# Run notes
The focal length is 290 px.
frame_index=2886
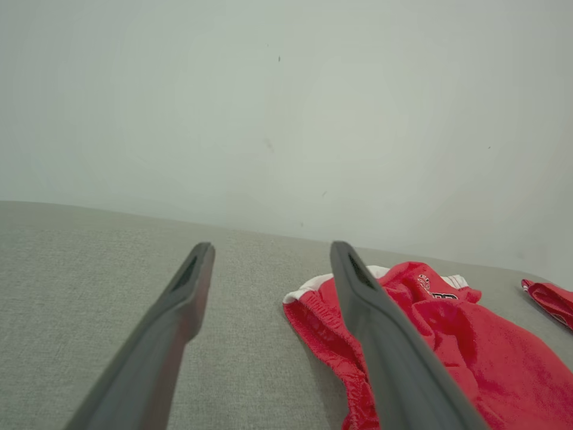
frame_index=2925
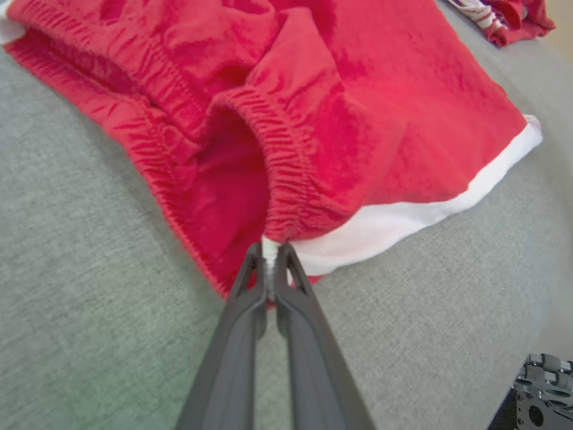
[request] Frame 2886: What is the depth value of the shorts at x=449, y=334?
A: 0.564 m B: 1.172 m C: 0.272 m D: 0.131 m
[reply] C: 0.272 m
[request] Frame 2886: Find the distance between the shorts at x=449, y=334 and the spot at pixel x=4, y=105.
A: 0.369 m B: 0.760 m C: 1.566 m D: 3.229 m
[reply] B: 0.760 m
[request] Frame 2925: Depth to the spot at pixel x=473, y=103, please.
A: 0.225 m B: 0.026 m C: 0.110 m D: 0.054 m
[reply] A: 0.225 m
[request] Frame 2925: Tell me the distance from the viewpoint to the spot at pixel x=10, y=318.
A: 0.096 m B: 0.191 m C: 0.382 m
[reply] A: 0.096 m
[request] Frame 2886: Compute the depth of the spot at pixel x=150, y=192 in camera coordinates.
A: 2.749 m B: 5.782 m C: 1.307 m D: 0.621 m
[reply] D: 0.621 m
